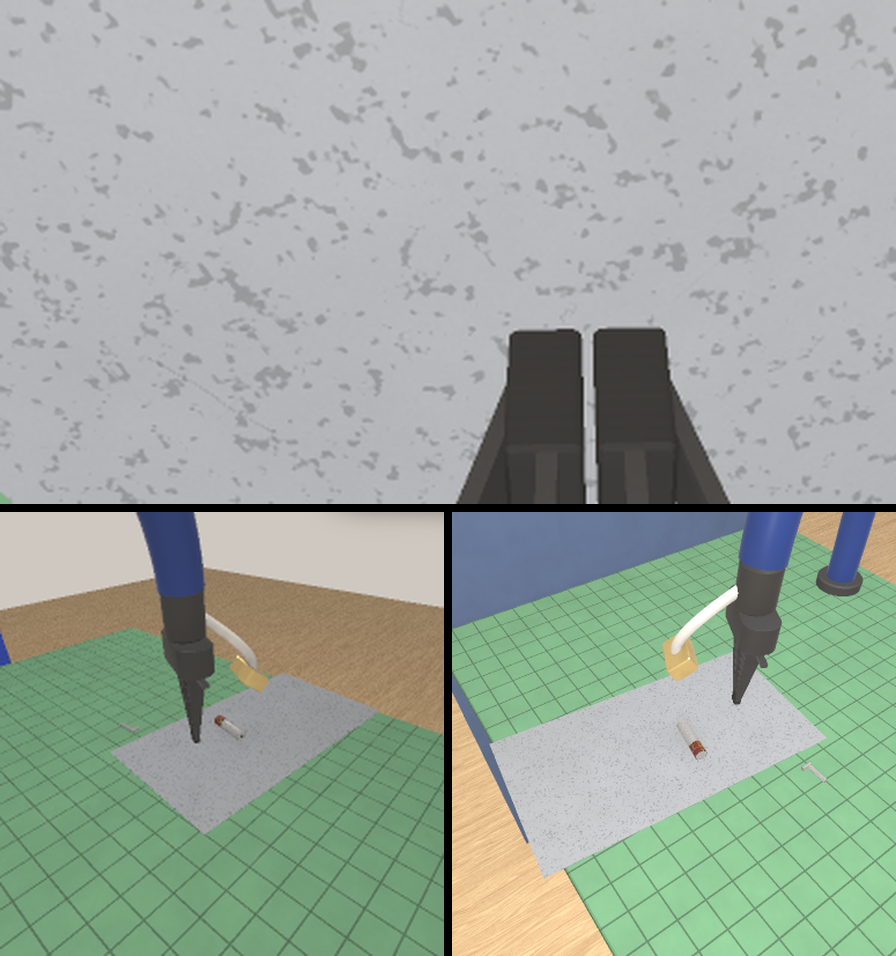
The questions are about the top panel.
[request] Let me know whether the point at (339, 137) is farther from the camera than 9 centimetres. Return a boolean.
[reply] True
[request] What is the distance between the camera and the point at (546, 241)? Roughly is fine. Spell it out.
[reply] Fourteen centimetres.
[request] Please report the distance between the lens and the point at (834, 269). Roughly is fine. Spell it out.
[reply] Fourteen centimetres.
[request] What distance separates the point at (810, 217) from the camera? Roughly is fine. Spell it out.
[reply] Fourteen centimetres.
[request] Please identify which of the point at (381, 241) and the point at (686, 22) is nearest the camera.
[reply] The point at (686, 22).
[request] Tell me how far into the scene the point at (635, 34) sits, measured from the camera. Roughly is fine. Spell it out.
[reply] Twelve centimetres.
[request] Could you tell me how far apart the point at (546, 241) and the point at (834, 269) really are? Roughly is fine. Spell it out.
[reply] Four centimetres.
